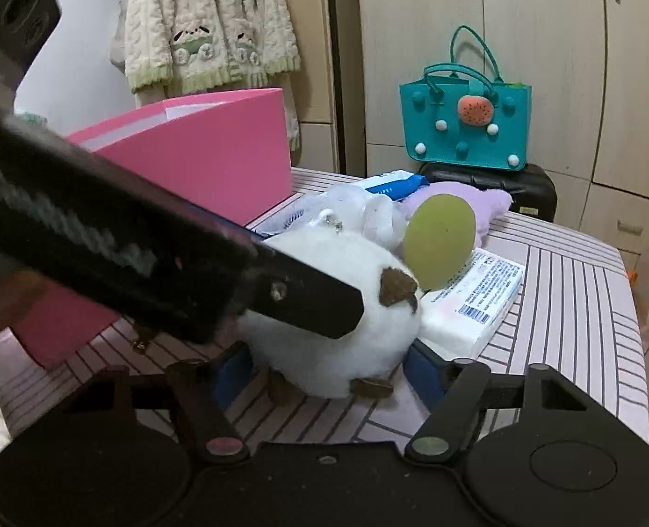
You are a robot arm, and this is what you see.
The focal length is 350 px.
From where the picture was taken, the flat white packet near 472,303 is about 16.7 centimeters away.
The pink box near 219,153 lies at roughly 24.6 centimeters from the camera.
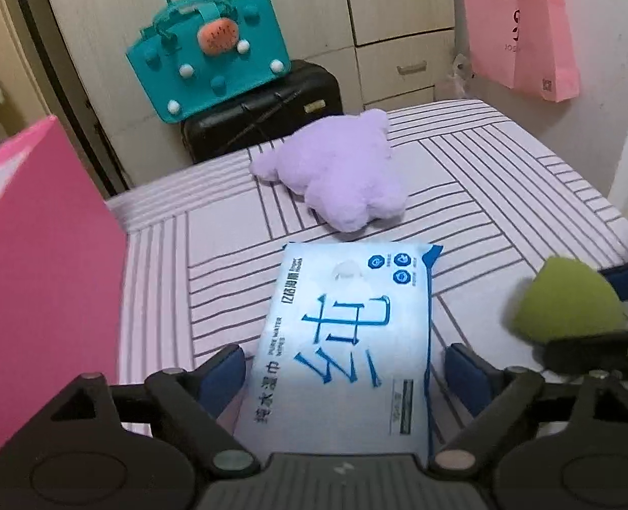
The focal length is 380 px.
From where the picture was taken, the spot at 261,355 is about 15.5 centimeters away.
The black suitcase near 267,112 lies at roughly 72.0 centimeters from the camera.
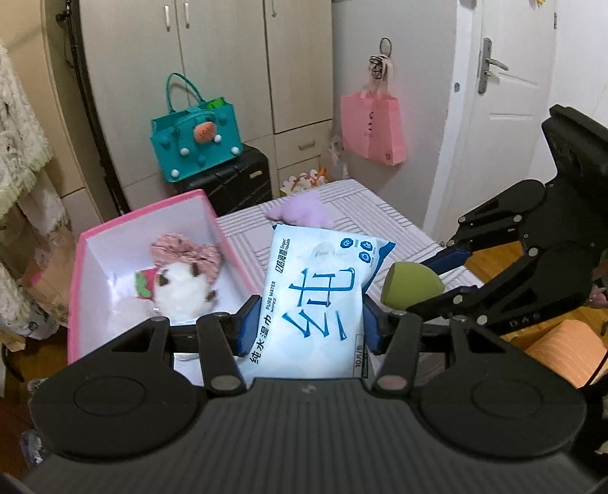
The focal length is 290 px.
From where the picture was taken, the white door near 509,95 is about 85.8 centimeters away.
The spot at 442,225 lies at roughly 116.0 centimeters from the camera.
